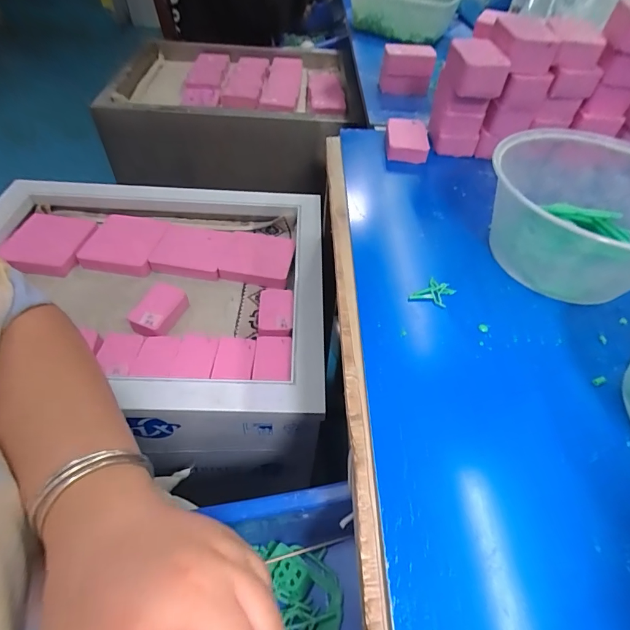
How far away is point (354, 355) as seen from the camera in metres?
0.273

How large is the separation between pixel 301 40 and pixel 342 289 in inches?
43.92

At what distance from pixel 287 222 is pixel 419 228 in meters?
0.328

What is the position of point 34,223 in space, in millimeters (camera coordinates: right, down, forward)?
(-449, -146, 621)

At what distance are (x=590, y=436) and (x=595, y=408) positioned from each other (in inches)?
0.89

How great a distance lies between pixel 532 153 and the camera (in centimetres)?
34.6

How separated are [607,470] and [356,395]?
0.501ft

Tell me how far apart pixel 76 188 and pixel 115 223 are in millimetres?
81

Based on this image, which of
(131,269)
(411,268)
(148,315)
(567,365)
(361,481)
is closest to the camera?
(361,481)

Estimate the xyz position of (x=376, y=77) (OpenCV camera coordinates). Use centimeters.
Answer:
(10.0, -38.7, 63.1)

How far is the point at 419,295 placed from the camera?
0.307 meters

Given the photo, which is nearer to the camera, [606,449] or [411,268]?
[606,449]

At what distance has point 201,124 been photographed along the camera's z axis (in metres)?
0.707

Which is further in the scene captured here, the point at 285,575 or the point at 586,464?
the point at 285,575

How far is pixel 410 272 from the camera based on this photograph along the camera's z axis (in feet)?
1.070

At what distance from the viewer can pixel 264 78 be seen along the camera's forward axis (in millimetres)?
919

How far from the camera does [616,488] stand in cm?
22.2

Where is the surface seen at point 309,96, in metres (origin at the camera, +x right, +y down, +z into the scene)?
(-0.012, -0.492, 0.873)

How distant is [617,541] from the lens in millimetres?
204

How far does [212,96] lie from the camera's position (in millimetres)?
828

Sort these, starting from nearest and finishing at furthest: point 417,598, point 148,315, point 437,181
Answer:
point 417,598
point 437,181
point 148,315

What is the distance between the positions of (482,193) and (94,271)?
0.530m

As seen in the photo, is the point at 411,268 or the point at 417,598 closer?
the point at 417,598
